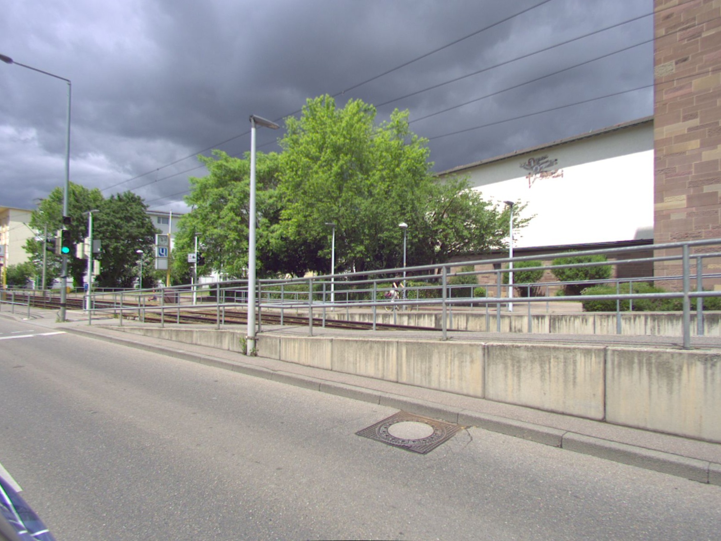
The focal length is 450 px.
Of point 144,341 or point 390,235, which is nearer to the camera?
point 144,341

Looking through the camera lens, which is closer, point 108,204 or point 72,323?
point 72,323

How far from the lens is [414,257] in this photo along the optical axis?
87.7 feet

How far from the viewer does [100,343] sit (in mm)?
10812

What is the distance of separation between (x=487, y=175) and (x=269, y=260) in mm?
27193

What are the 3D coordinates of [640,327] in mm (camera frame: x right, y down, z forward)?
(7251, 1446, 11652)

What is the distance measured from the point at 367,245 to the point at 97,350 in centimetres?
1781

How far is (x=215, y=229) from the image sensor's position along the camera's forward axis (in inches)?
1124

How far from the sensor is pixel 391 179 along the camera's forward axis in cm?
2691

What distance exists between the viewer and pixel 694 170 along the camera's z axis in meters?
17.5

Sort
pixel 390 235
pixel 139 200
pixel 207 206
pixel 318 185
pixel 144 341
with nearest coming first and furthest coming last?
pixel 144 341, pixel 390 235, pixel 318 185, pixel 207 206, pixel 139 200

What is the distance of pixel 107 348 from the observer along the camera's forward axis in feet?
33.3

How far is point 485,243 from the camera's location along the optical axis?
23.6 meters

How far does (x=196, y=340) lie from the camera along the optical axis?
9121 millimetres

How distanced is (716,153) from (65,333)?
2288 centimetres

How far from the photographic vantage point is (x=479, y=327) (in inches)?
574

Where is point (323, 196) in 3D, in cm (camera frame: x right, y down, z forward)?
(-190, -375, 2345)

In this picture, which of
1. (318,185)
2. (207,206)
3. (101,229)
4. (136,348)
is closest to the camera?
(136,348)

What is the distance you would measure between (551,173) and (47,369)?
4328cm

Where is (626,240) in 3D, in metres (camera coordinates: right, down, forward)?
(18.18, -1.99, 30.72)

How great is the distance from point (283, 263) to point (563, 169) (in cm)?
2785

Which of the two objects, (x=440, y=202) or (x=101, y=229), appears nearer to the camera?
(x=440, y=202)

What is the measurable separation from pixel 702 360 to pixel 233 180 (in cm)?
2985
